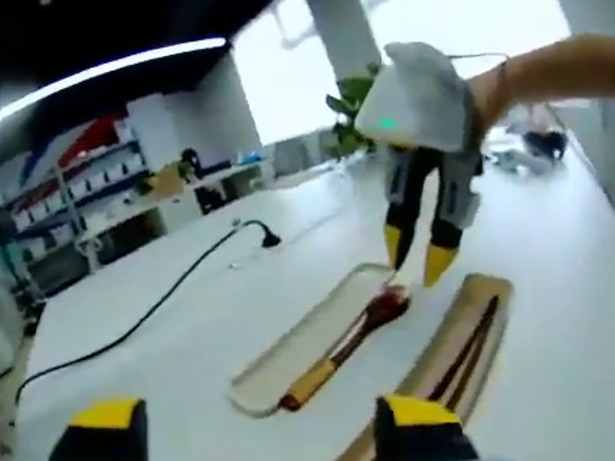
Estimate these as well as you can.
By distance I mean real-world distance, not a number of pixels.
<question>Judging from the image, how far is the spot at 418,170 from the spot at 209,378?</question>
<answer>about 27.6 cm</answer>
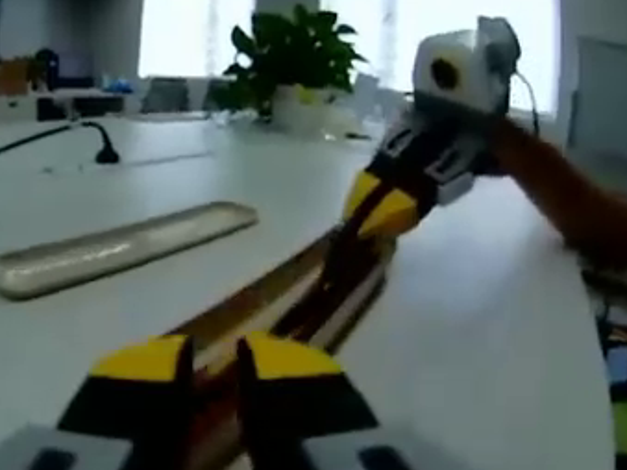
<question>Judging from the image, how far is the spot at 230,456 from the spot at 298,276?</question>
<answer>about 13.8 cm</answer>
